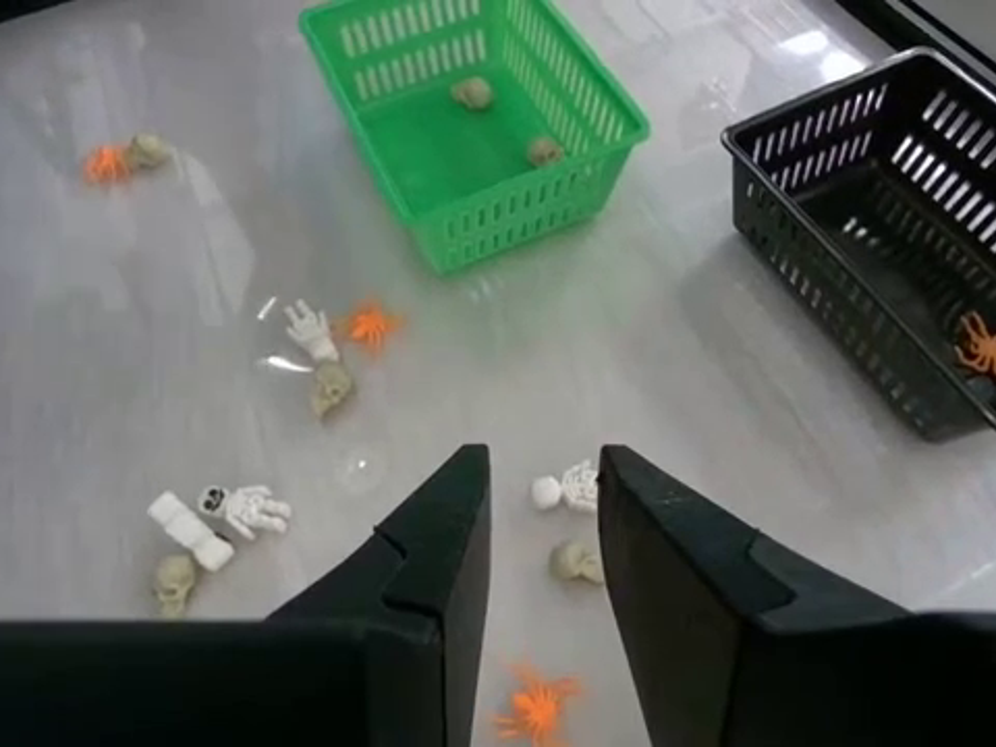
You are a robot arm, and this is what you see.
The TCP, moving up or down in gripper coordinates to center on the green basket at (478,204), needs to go 23 mm up.
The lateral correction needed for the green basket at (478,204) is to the left.
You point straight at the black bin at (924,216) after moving 190 mm to the right and 13 mm up.
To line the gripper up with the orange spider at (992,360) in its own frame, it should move 194 mm to the right and 37 mm down.
